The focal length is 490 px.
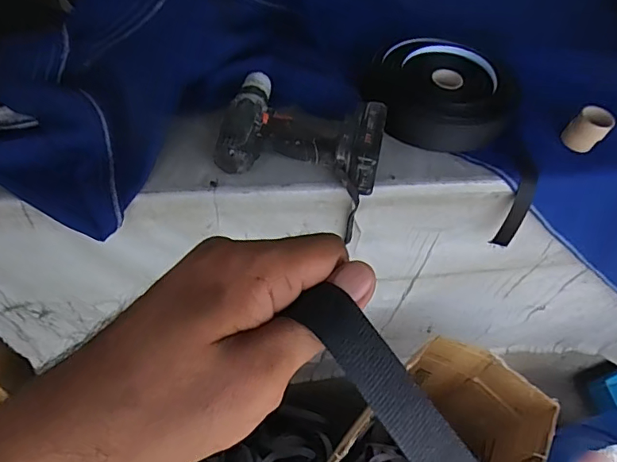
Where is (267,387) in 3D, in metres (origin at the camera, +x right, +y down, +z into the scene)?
(-0.015, 0.057, 0.175)

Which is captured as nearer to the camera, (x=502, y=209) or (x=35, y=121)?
(x=35, y=121)

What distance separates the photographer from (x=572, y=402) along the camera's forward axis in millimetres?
1479

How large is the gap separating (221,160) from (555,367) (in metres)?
1.266

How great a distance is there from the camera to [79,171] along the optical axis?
0.598m

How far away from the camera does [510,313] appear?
109.0 cm

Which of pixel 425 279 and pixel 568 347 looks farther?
pixel 568 347

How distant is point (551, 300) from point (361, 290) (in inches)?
39.02

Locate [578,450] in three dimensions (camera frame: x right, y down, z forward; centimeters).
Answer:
(53.8, 43.8, 97.4)

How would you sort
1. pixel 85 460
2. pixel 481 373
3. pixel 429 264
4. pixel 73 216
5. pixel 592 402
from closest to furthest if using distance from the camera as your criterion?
pixel 85 460 < pixel 73 216 < pixel 429 264 < pixel 481 373 < pixel 592 402

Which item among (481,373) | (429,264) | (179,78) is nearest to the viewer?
(179,78)

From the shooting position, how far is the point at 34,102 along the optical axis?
0.596 metres

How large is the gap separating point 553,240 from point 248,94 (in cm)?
56.7

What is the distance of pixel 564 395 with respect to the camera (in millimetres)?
1488

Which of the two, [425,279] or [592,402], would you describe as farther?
[592,402]

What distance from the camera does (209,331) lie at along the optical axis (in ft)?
0.569

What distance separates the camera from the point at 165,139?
25.17 inches

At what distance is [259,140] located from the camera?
62.8cm

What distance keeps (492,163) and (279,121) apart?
30.7 centimetres

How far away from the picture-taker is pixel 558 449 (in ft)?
3.376

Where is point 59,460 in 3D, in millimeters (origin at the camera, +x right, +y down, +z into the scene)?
(-86, 80, 166)

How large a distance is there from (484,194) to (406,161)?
0.123 m

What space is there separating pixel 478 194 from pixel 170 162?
0.427 m
